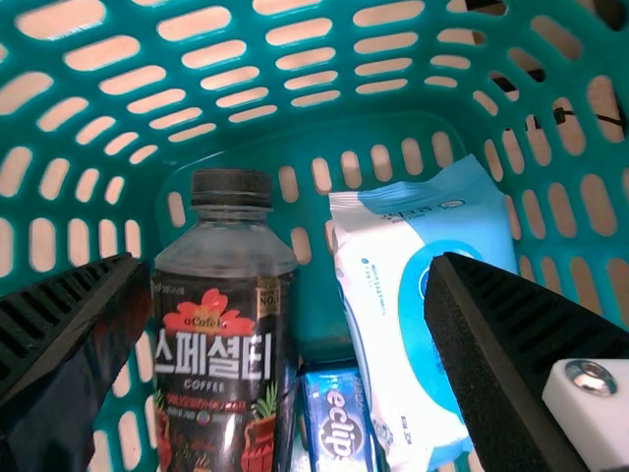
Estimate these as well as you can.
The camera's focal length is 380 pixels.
* **estimated depth of the coffee bottle @ column 219, row 343:** 162 millimeters
* **depth of the white-and-blue pack @ column 393, row 286:** 175 millimeters
* **point column 483, row 75 vs point column 186, row 33 closest:** Point column 186, row 33
